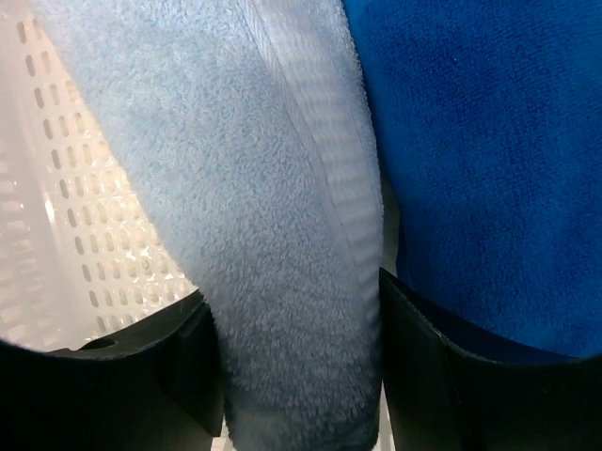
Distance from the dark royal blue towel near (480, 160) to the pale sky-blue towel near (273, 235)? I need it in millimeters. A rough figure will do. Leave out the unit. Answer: 70
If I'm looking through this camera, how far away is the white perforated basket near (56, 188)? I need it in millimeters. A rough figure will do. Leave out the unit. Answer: 196
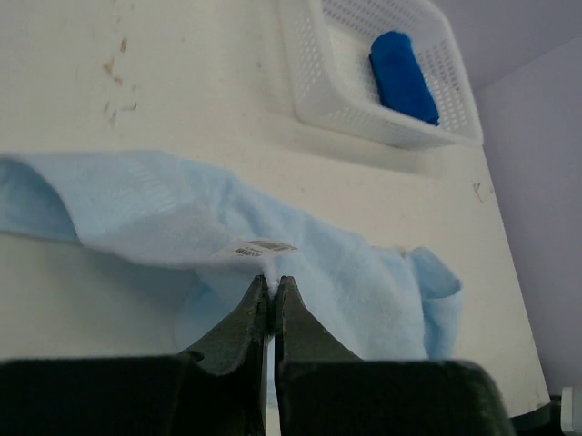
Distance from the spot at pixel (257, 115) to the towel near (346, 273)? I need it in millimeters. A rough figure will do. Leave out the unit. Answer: 213
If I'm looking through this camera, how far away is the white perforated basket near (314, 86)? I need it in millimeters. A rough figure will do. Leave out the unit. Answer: 402
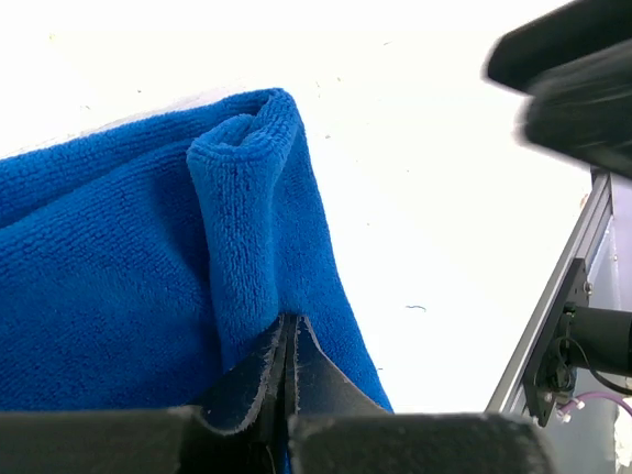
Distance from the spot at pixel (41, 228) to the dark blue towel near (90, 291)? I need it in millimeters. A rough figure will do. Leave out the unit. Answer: 19
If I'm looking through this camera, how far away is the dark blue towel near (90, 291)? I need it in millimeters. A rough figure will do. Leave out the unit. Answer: 106
